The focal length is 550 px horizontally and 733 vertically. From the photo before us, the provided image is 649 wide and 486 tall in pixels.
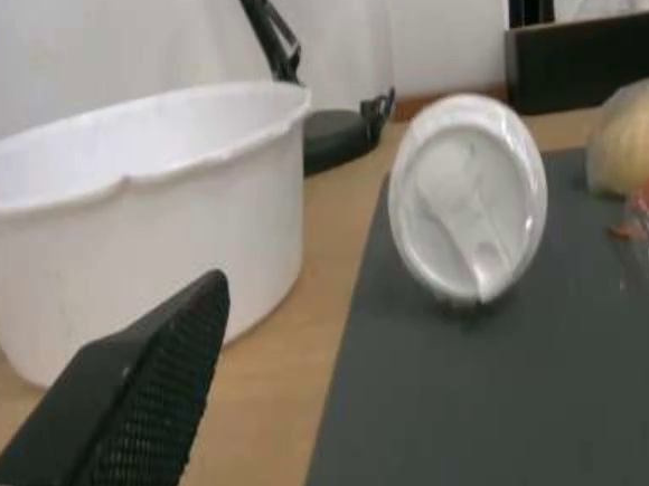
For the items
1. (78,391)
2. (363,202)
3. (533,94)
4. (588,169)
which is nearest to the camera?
(78,391)

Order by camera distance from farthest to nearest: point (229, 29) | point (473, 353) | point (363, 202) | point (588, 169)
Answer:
point (229, 29) → point (363, 202) → point (588, 169) → point (473, 353)

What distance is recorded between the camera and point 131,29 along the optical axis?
32.15 inches

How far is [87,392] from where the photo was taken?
8.9 cm

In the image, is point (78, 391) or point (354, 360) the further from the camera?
point (354, 360)

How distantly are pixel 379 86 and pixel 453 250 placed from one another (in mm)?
495

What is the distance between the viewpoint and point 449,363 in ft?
0.90

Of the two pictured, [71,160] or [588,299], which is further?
[71,160]

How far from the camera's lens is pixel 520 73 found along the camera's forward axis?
620 mm

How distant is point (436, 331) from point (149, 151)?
0.926ft

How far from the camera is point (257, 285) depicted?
0.34 meters

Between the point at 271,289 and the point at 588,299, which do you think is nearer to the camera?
the point at 588,299

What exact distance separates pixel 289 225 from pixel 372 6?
1.503 feet

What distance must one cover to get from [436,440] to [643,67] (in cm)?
53.9

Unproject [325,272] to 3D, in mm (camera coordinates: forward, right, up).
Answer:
(395, 2, -16)

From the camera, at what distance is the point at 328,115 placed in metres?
0.68

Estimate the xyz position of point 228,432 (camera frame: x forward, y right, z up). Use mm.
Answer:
(271, -44, -68)

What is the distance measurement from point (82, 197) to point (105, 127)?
0.21m

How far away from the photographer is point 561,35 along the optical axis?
59.9cm

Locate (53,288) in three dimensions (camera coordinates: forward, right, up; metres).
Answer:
(0.293, -0.132, -0.017)

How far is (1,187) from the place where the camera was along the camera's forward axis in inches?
15.73

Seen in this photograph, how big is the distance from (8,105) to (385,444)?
2.759 feet

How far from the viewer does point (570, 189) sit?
42.5 centimetres
